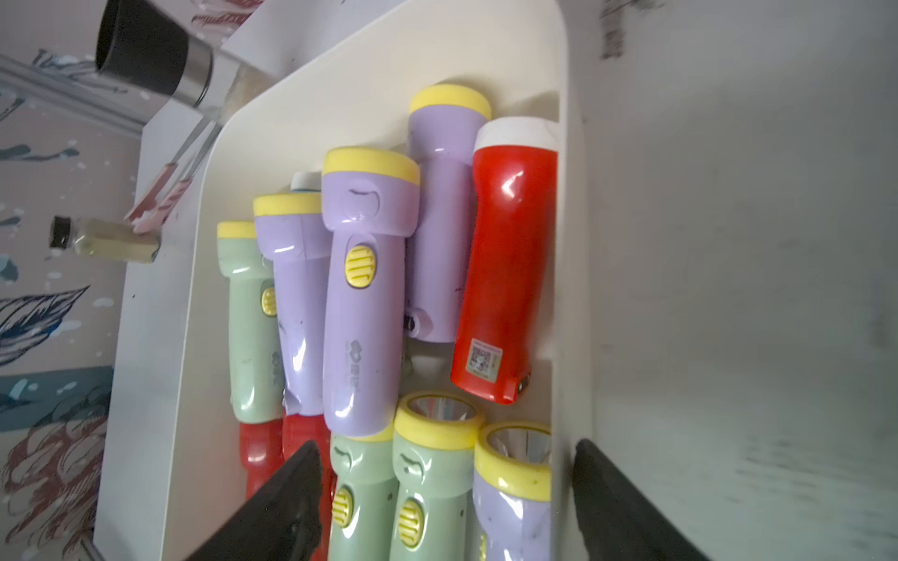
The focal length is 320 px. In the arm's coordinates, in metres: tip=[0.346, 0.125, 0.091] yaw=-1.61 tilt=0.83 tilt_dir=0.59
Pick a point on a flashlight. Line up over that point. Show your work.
Flashlight: at (441, 421)
Spot straight below the gripper: (501, 426)
Error right in the picture ≈ -0.022 m
Error up in the picture ≈ 0.000 m
Picture right, in the arm's axes = (cos(yaw), sin(yaw)) = (cos(-1.61), sin(-1.61)) = (-0.039, -0.999)
Picture up, in the arm's axes = (-sin(yaw), cos(yaw)) = (0.999, -0.039)
Move = error right * picture right + error up * picture up = -0.022 * (-0.039, -0.999) + 0.000 * (0.999, -0.039) = (0.001, 0.022) m
Goal = tip + move = (0.346, 0.125) + (0.001, 0.022) = (0.347, 0.147) m
Distance to move = sqrt(0.001^2 + 0.022^2) = 0.022 m
Lined up before moving (within 0.02 m)? 0.022 >= 0.02, so no
